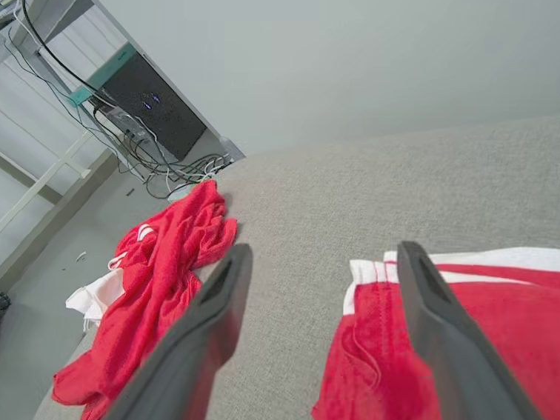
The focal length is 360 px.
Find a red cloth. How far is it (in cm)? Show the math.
Location: (186, 241)
Edge pixels: (61, 403), (216, 186)
Apparent size = sqrt((216 - 61)^2 + (403 - 186)^2) = 267 px
Real size ≈ 25.5 cm
Depth = focal length * real size / apparent size = 360 * 25.5 / 267 = 34.4 cm
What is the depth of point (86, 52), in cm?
209.5
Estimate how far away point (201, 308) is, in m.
0.085
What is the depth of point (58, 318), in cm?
133.7
